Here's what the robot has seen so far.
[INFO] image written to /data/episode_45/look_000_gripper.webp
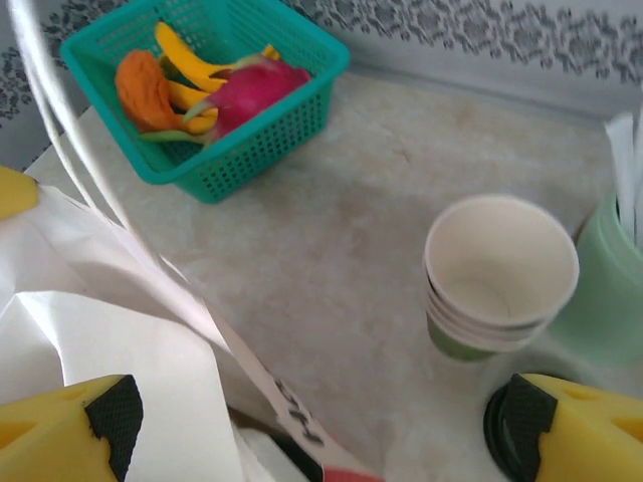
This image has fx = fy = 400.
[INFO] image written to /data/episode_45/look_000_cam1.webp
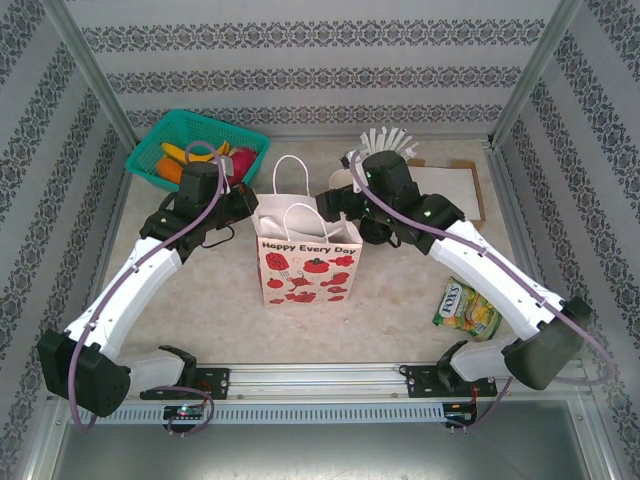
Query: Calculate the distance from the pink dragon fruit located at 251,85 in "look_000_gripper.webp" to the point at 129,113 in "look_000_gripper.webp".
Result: Best guess: 0.175 metres.
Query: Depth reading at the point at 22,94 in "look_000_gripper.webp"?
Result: Approximately 0.600 metres.
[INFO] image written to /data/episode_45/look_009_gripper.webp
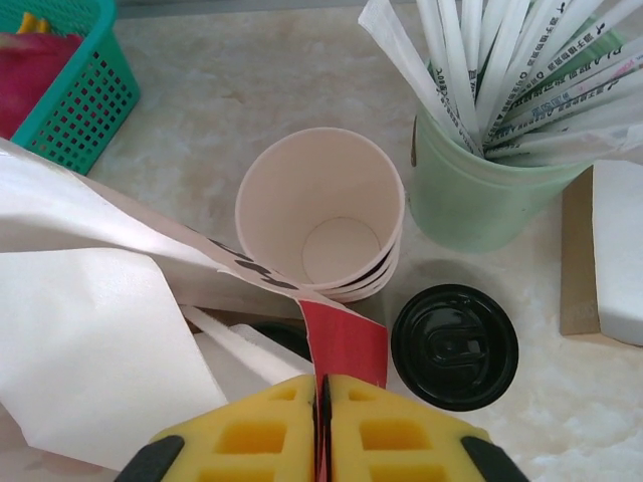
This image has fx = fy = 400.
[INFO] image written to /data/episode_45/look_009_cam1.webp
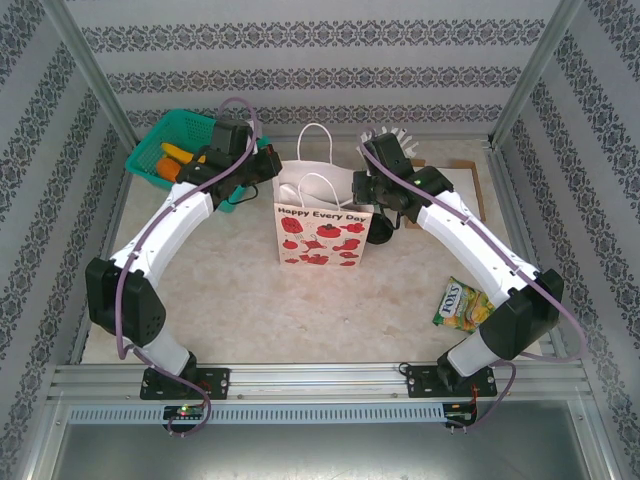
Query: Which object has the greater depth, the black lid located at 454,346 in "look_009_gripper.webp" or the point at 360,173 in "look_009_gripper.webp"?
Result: The black lid located at 454,346 in "look_009_gripper.webp" sits farther back.
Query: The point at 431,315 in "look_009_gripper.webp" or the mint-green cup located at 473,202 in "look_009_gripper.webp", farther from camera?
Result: The farther one is the point at 431,315 in "look_009_gripper.webp".
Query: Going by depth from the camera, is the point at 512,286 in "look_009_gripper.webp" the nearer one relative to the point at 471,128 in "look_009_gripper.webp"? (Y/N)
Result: N.
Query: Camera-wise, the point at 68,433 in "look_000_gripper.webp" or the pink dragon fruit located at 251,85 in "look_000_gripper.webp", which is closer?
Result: The point at 68,433 in "look_000_gripper.webp" is in front.
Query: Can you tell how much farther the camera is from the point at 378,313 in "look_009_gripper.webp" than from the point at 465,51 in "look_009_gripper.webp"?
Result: It's 0.120 metres farther away.
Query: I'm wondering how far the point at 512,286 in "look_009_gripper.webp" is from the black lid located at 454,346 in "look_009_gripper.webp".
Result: That's roughly 0.073 metres.
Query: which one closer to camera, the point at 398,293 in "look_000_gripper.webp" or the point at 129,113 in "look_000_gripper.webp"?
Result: The point at 398,293 in "look_000_gripper.webp" is the nearer one.
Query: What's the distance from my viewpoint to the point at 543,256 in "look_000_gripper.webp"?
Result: It's 0.248 metres away.
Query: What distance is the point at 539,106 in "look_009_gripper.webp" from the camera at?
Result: It's about 0.233 metres away.
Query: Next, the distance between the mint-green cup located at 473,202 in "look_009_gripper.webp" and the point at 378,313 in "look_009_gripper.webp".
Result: Straight line: 0.137 metres.
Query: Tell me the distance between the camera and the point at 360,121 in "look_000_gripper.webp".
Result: It's 0.525 metres away.
